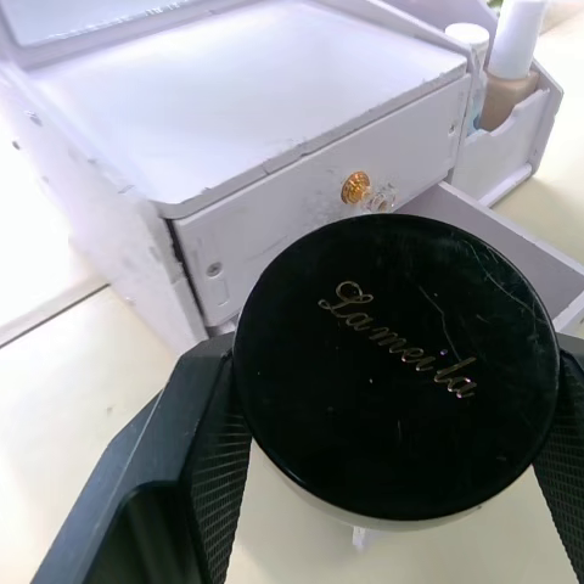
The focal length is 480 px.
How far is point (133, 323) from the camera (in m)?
0.257
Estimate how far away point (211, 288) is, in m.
0.149
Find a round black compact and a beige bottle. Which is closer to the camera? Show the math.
Round black compact: at (396, 358), depth ~ 7.6 cm
Beige bottle: at (512, 82), depth ~ 27.8 cm
Compare the depths: 7.6 < 27.8
Closer: round black compact
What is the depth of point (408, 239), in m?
0.084
